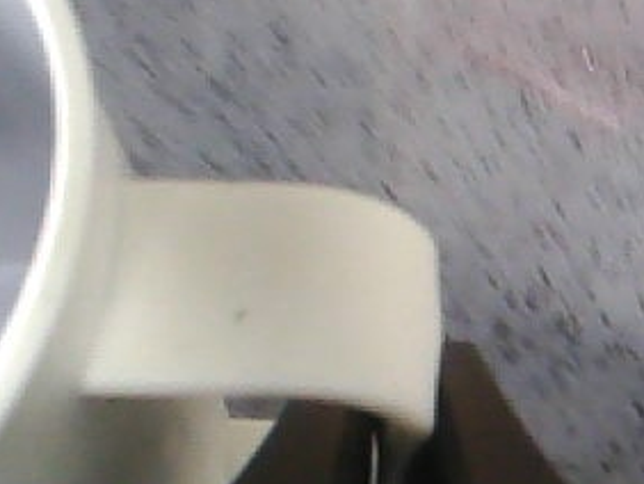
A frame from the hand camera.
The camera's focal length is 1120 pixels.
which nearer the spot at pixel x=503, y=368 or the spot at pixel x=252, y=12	the spot at pixel x=503, y=368
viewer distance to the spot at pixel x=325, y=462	89 millimeters
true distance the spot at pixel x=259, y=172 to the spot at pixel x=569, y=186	59 millimeters
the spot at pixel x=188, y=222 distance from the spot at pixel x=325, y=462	25 millimeters
